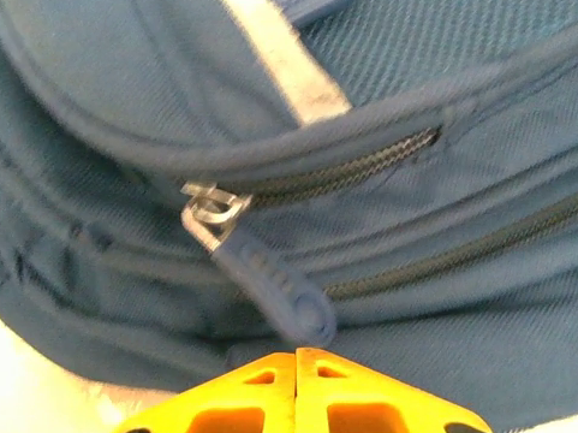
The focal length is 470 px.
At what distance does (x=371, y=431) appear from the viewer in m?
0.074

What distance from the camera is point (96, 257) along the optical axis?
0.104m

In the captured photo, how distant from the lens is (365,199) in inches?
4.04

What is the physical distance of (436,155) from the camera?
3.93 inches

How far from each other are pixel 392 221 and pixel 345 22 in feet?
0.146

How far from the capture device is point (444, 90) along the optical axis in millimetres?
89

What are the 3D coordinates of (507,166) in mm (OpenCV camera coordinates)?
(48, -11, 102)

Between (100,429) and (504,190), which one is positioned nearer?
(504,190)

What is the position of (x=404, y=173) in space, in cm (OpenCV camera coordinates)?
(2.5, -0.9, 10.1)

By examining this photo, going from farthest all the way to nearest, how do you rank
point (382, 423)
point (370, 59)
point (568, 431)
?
point (568, 431), point (370, 59), point (382, 423)

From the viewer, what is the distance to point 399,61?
93mm

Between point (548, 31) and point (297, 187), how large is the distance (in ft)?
0.193

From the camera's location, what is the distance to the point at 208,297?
4.45 inches

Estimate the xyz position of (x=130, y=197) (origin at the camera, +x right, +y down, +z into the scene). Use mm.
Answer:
(-37, -4, 108)

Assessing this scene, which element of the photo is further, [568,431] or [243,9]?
[568,431]

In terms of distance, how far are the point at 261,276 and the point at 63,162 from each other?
0.054 metres

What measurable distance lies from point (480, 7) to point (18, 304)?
159 millimetres

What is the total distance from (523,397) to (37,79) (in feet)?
0.432

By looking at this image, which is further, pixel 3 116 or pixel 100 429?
pixel 100 429

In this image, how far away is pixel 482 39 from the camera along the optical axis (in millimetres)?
92

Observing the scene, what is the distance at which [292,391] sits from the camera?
7.5 centimetres

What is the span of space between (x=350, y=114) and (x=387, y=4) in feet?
0.100

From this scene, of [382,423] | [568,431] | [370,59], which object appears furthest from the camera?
[568,431]
